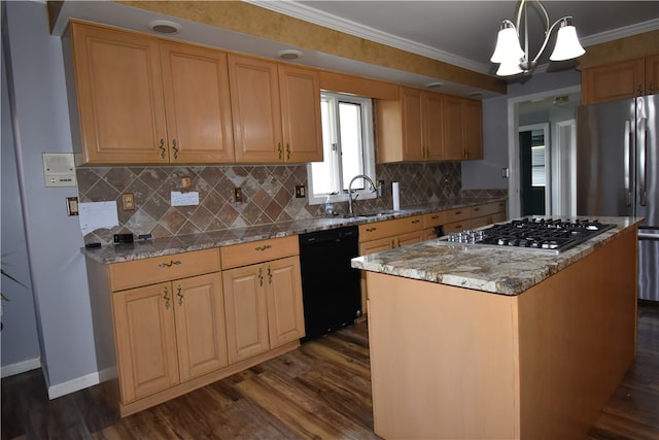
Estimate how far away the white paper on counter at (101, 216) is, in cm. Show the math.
Endpoints: (78, 217), (118, 217)
Physical size: about 25.0 cm
Size in the image = 118 - 78 = 40 px
Focal length: about 400 px
Distance = focal length * physical size / size in the image = 400 * 25.0 / 40 = 250.0 cm
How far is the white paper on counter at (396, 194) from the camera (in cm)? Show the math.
Endpoints: (395, 181), (396, 211)
Physical size: about 30.3 cm
Size in the image = sqrt((396 - 395)^2 + (211 - 181)^2) = 30 px
Distance = focal length * physical size / size in the image = 400 * 30.3 / 30 = 404.0 cm
